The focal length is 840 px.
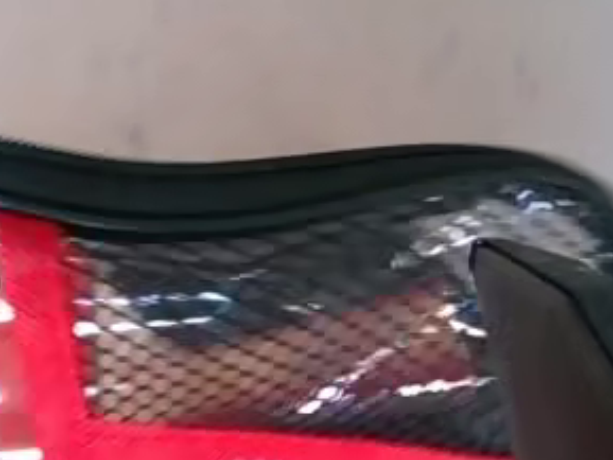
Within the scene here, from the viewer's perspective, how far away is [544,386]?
4.09 inches

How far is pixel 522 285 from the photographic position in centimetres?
11.2

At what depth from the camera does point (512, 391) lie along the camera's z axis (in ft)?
0.371

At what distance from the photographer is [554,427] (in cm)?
10.1
